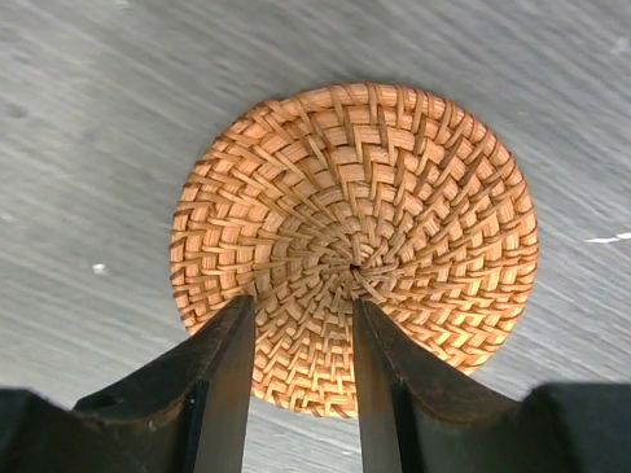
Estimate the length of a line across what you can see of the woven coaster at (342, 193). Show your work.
True span ≈ 10.3 cm
Opposite edges: (179, 308), (522, 178)
Apparent span = √((522 − 179)² + (308 − 178)²) = 367 px
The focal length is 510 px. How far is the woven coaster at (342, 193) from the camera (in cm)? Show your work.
Depth = focal length × true span ÷ apparent span = 510 × 10.3 ÷ 367 = 14.3 cm
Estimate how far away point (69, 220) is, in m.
0.14
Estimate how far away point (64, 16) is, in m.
0.12
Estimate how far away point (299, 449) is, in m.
0.18
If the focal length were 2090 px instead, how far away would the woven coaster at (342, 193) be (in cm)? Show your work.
Depth = focal length × true span ÷ apparent span = 2090 × 10.3 ÷ 367 = 58.7 cm
